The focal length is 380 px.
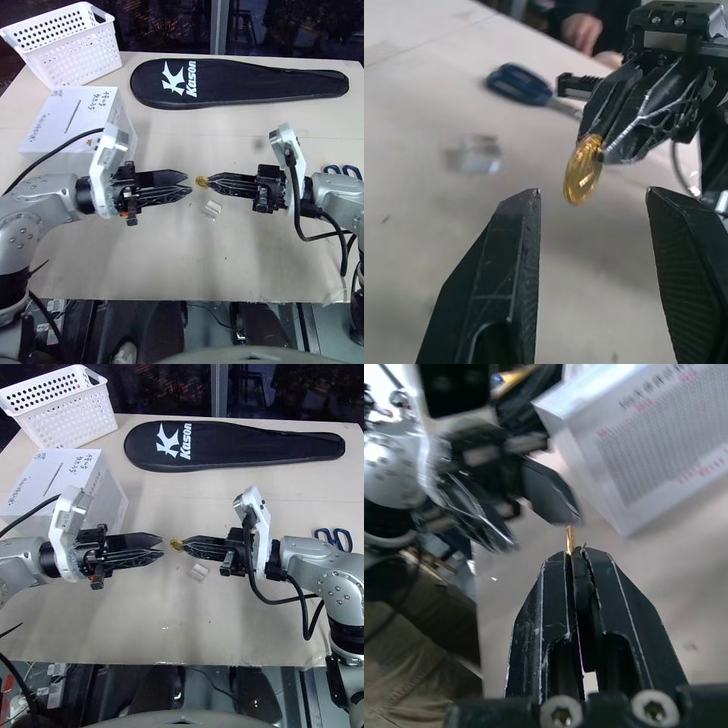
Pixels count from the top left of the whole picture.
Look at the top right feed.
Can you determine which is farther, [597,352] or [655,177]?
[655,177]

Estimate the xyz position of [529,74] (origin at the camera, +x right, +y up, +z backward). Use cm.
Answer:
(-2.2, 14.0, -49.6)

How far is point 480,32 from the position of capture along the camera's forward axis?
0.58 meters

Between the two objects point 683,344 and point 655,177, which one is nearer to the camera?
point 683,344

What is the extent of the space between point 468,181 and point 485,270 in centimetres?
25.8

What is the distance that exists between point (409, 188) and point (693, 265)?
0.26m

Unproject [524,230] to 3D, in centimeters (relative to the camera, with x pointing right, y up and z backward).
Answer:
(-0.4, -0.9, -7.5)

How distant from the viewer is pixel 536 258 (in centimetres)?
8.0

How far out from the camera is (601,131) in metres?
0.13

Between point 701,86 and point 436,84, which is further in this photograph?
point 436,84

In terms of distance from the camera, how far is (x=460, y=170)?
0.33 meters

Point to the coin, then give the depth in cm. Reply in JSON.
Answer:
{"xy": [584, 168], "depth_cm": 12.0}

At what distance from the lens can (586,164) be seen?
12.1 centimetres

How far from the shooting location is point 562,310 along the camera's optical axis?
0.26 meters

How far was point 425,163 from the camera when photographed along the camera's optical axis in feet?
1.04

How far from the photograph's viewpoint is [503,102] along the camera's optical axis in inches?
17.32

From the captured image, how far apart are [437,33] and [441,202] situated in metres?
0.32

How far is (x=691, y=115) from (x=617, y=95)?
51 mm
